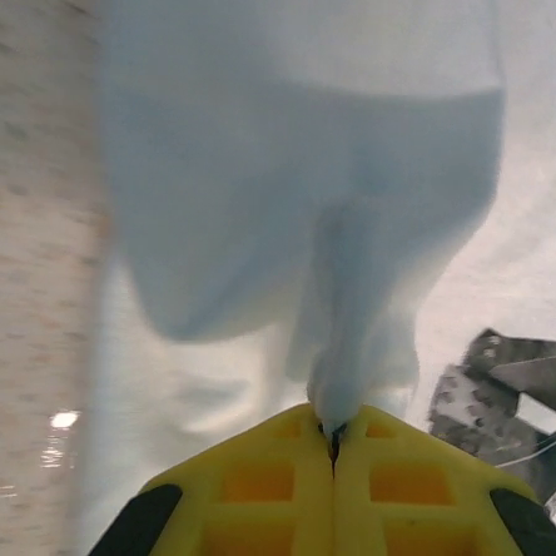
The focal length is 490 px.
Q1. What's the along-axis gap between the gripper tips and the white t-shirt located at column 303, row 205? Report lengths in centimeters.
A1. 5.5 cm

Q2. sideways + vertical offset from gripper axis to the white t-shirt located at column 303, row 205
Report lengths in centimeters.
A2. left by 0.9 cm; up by 2.5 cm

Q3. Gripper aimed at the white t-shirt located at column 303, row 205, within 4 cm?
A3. yep

